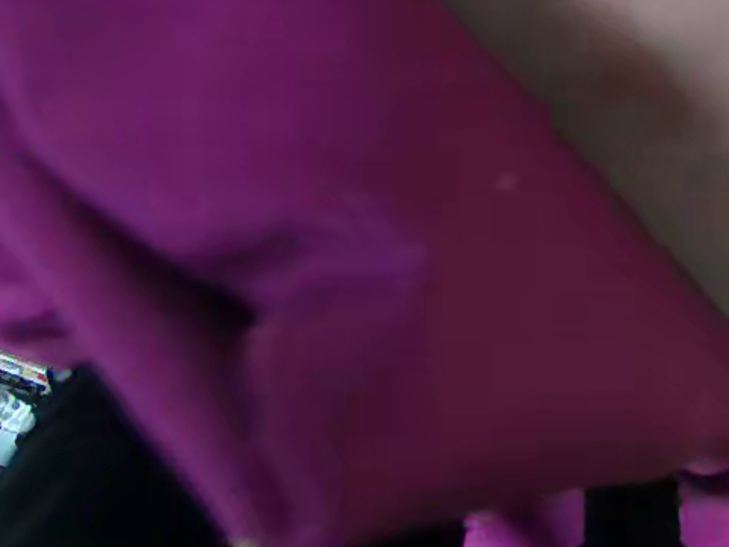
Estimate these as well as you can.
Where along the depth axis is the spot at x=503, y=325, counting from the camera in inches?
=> 3.5 inches
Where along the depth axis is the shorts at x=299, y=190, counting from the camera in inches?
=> 3.5 inches
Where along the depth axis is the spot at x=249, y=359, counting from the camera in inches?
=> 3.6 inches
